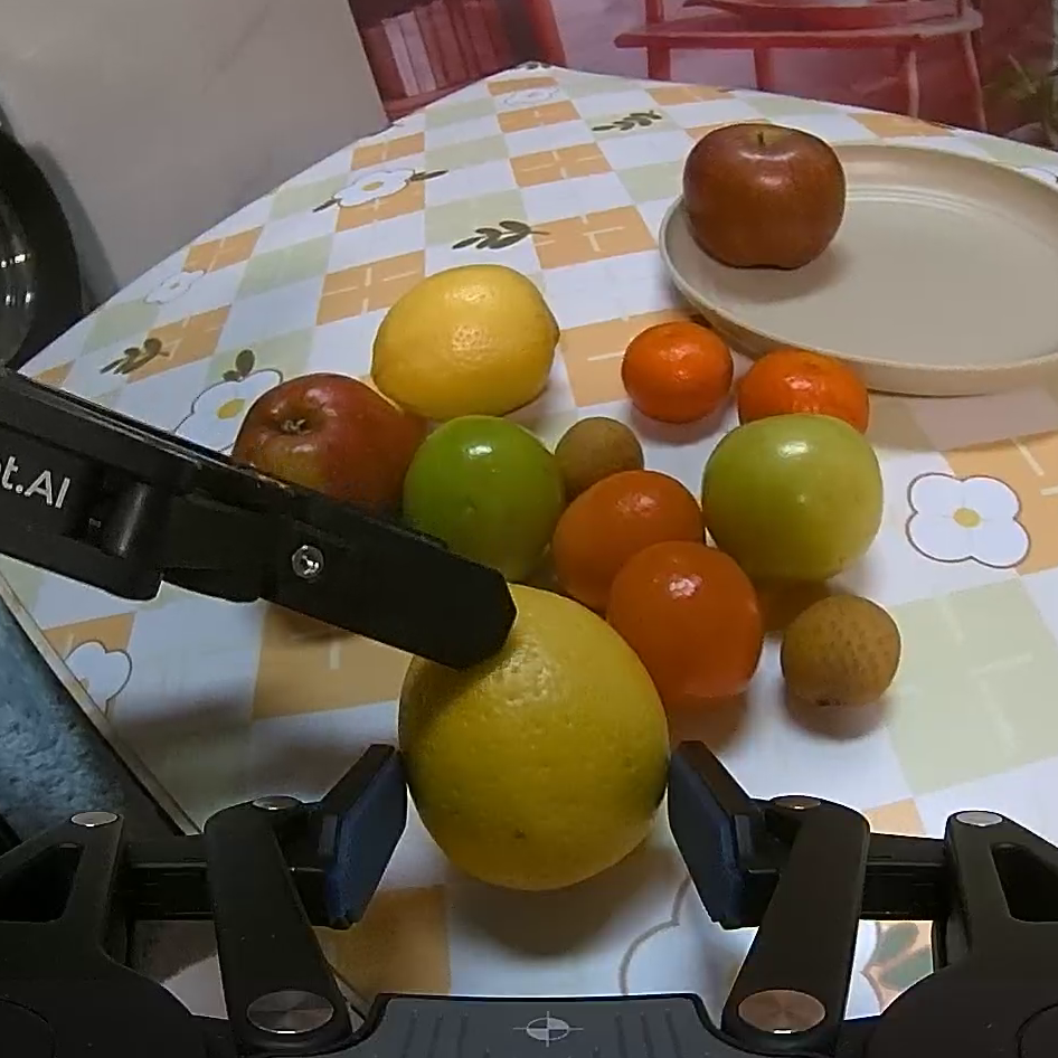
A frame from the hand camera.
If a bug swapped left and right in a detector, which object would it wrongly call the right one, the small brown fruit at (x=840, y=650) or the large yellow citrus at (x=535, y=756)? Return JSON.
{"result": "the large yellow citrus"}

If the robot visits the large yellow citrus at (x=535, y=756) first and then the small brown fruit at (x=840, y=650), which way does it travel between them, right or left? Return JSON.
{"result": "right"}

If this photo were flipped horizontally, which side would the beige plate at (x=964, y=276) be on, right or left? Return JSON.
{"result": "left"}

